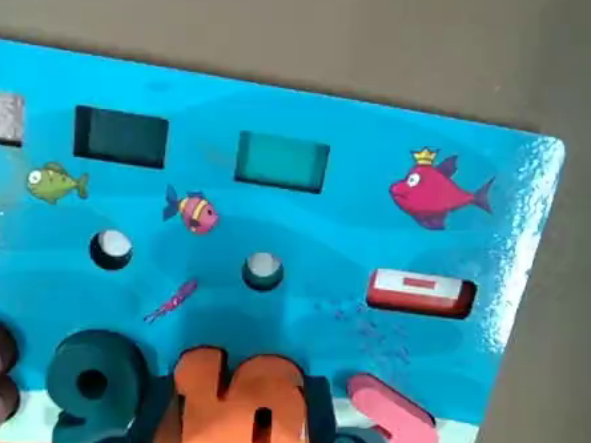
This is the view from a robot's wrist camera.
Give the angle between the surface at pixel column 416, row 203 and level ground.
1°.

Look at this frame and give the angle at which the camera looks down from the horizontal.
74°.

